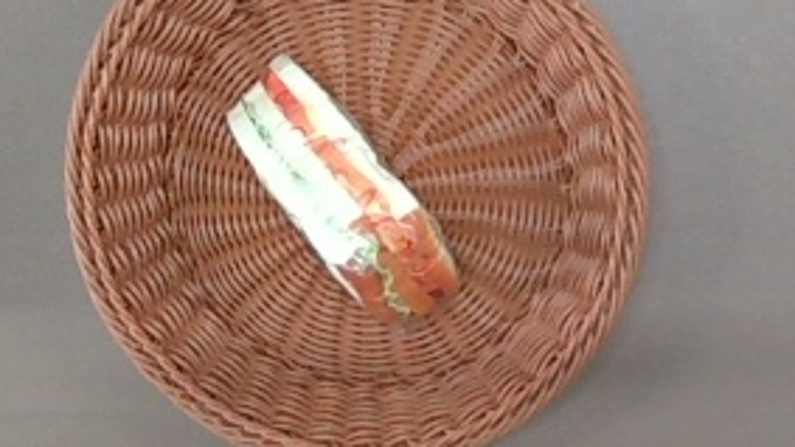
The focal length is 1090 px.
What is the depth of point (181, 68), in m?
0.57
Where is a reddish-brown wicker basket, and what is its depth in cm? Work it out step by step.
Pixel: (464, 57)
Edge pixels: (68, 178), (644, 178)
Size in pixels = 644 - 68 = 576 px
Physical size ~ 28.9 cm
Depth = focal length * physical size / size in pixels = 1090 * 28.9 / 576 = 54.7 cm
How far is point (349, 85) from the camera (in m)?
0.58
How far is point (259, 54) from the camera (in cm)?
57.4
